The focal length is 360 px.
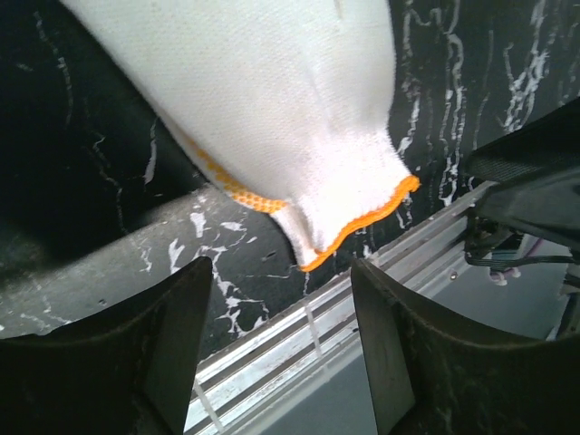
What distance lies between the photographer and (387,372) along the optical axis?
0.097 meters

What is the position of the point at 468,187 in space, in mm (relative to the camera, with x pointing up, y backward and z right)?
(32, -333, 175)

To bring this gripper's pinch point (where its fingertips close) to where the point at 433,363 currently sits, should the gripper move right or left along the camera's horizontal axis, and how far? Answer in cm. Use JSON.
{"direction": "right", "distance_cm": 2.9}

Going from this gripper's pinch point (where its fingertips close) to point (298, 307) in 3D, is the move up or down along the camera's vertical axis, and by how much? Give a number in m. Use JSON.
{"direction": "down", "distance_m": 0.043}

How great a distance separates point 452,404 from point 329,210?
0.480 ft

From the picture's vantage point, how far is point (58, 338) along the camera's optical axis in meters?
0.063

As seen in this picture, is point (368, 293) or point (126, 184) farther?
point (126, 184)

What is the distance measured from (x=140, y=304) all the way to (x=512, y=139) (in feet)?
0.628

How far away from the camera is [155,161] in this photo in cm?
16.0

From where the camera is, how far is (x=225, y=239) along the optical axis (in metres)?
0.196

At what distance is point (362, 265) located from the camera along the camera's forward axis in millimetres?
132

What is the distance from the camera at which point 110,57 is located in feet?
0.448

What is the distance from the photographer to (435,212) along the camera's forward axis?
0.314 meters

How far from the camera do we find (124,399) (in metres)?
0.069

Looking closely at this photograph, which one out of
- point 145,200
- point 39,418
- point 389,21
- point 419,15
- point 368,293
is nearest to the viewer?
point 39,418

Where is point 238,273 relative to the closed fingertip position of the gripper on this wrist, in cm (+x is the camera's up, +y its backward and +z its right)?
(-1.2, -5.9, -2.5)

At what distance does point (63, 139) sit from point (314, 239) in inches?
5.18

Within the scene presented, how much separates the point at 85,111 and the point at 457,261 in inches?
14.02

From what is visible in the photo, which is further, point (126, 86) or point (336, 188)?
point (336, 188)

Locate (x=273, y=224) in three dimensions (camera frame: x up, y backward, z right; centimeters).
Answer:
(-0.2, -21.2, -0.6)

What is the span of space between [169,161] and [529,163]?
0.604 feet

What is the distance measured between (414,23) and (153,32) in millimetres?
171

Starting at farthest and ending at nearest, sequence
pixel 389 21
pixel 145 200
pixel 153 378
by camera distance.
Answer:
pixel 389 21 → pixel 145 200 → pixel 153 378

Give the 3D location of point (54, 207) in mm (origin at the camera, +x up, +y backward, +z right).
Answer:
(5, -143, -93)

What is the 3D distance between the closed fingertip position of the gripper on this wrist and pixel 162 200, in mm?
66

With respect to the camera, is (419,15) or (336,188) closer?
(336,188)

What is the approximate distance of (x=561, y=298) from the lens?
2.174ft
